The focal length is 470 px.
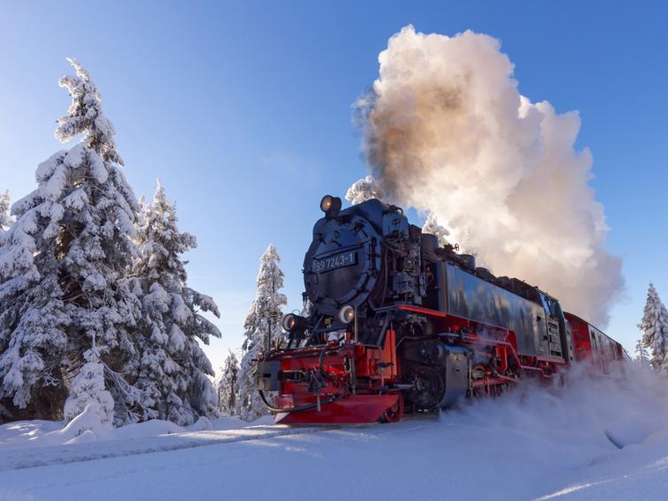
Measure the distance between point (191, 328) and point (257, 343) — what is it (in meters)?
8.07

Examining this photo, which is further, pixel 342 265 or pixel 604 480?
pixel 342 265

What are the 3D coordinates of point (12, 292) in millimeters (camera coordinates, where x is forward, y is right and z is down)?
(13414, -9363, 1217)

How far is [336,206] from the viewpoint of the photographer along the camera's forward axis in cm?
1023

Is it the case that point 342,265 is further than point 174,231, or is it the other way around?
point 174,231

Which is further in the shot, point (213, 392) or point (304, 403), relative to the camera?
point (213, 392)

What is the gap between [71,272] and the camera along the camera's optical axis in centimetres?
1371

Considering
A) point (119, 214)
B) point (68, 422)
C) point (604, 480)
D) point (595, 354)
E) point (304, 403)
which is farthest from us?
point (595, 354)

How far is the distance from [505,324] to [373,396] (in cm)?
527

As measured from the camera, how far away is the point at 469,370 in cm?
902

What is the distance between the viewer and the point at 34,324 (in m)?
12.5

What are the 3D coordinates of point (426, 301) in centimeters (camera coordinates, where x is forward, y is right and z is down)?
(905, 176, 96)

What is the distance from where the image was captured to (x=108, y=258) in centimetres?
1458

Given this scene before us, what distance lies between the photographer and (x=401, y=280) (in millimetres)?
8383

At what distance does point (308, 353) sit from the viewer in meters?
7.84

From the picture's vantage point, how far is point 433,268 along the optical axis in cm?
902

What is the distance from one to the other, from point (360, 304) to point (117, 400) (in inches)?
383

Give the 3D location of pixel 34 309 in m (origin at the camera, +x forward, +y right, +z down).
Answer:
(12.85, -8.34, 1.63)

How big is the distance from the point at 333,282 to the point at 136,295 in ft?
35.2

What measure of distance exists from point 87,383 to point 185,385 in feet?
19.2

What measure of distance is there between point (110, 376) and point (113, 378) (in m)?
0.12

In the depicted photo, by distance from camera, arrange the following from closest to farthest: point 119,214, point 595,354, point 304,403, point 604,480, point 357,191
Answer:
point 604,480
point 304,403
point 119,214
point 595,354
point 357,191

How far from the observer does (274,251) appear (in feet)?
97.1
